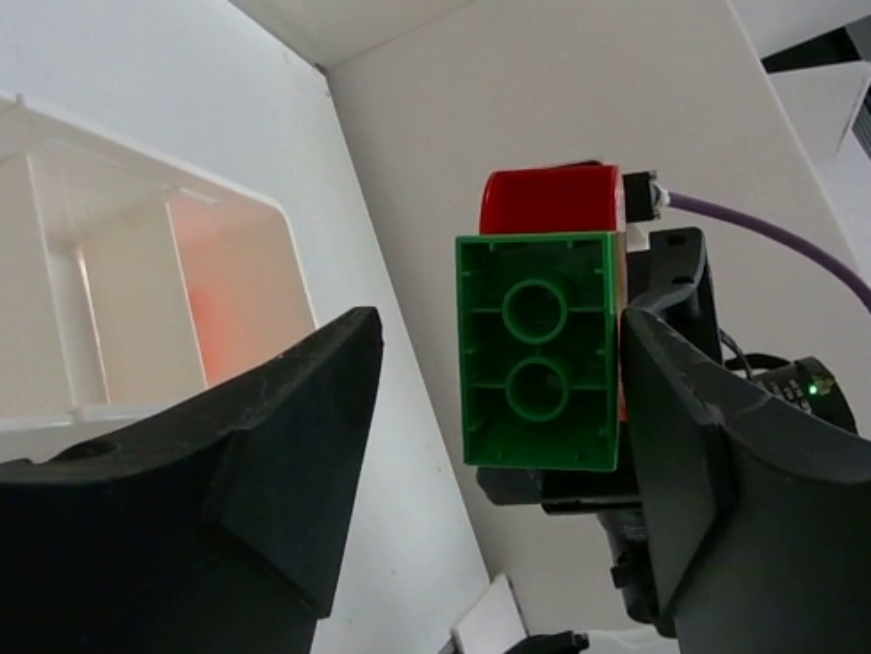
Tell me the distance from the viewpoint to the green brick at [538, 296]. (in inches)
5.7
